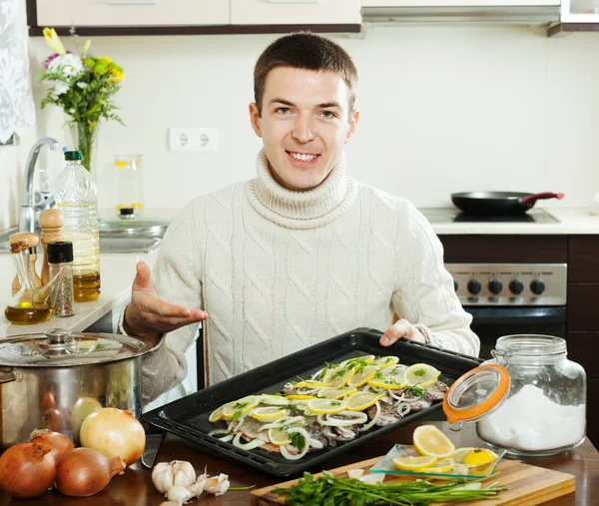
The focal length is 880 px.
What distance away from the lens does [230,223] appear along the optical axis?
202cm

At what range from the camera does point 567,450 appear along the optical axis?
1.24 meters

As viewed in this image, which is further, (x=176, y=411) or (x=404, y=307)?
(x=404, y=307)

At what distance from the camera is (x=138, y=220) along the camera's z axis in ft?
11.2

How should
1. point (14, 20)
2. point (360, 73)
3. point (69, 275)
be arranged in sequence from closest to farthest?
point (69, 275), point (14, 20), point (360, 73)

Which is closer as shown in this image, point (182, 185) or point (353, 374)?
point (353, 374)

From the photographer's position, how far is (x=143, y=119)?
3707mm

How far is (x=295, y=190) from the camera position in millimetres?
2000

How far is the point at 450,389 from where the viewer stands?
1.22 meters

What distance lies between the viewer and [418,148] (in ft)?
12.2

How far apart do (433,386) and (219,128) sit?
8.13 ft

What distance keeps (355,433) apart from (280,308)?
746mm

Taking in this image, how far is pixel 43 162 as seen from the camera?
3488mm

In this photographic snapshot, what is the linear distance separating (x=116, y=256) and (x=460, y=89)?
1.76m

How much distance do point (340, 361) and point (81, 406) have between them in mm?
561

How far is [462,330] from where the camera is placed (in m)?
1.89

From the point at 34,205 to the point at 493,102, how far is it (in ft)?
6.20

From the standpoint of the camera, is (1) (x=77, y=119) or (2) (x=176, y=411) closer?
(2) (x=176, y=411)

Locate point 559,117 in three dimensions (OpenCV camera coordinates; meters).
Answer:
(1.08, -0.57, 3.68)

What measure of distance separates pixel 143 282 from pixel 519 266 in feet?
6.34

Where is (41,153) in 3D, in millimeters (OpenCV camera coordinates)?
(-1019, -394, 3492)

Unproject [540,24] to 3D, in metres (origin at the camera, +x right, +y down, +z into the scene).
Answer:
(0.97, -0.92, 3.57)

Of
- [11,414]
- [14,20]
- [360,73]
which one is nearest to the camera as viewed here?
[11,414]
